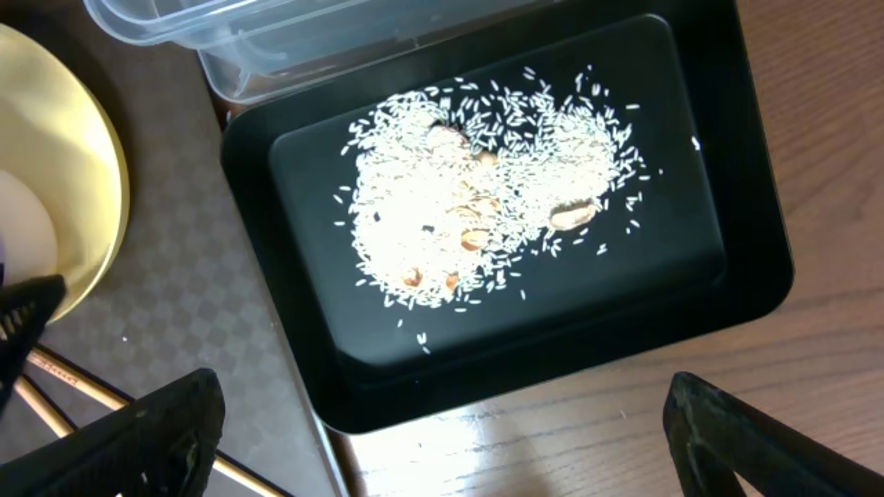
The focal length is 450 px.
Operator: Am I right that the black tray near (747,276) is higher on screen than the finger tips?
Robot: yes
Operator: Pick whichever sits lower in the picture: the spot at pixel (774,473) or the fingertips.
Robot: the spot at pixel (774,473)
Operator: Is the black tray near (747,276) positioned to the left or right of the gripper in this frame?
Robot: right
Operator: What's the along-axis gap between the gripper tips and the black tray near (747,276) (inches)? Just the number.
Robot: 6.3
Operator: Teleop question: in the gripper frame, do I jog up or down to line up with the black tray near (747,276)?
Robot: down
